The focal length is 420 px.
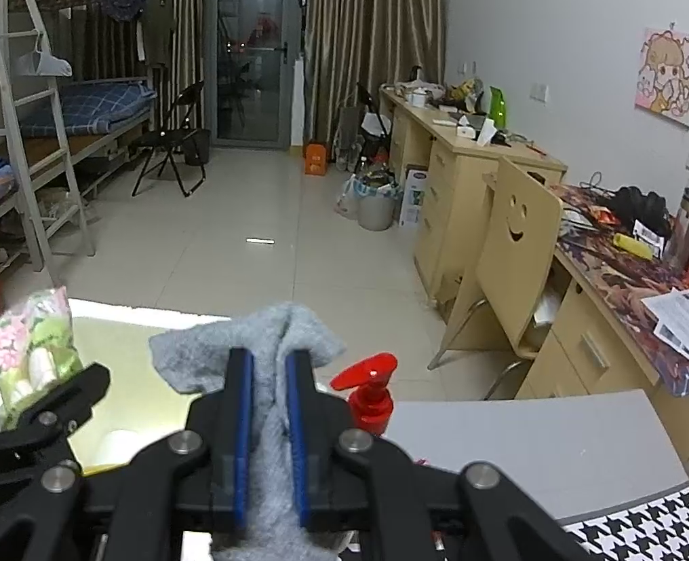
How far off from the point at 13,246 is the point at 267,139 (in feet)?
8.332

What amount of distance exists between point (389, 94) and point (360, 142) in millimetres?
442

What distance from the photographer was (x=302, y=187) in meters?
2.988

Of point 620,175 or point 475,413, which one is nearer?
point 475,413

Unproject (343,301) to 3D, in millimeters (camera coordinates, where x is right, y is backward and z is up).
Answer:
(-4, -1892, -97)

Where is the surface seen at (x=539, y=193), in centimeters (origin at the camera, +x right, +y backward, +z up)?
(48.4, -92.4, 20.0)

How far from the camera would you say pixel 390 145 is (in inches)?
110.53

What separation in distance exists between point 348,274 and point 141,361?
180.8 centimetres

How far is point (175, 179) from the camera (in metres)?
2.868

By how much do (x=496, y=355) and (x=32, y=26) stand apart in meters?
3.910

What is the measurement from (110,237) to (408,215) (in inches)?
70.07

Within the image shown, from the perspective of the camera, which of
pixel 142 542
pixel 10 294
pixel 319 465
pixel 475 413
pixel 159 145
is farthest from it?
pixel 159 145

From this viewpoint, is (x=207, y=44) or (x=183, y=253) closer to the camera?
(x=183, y=253)

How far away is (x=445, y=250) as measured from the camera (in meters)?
1.800

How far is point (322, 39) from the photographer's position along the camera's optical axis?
3064 mm

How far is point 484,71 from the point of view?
2451mm

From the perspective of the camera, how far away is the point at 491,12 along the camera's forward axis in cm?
221.3

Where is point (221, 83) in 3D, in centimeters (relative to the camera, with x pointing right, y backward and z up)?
(-107.2, -336.8, 179.2)

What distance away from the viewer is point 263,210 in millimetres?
2587

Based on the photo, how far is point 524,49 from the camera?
6.239 ft

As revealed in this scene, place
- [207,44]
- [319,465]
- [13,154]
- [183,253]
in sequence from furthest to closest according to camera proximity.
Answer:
[207,44] → [183,253] → [13,154] → [319,465]

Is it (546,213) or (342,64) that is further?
(342,64)

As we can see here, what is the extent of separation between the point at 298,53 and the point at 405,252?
2.170m
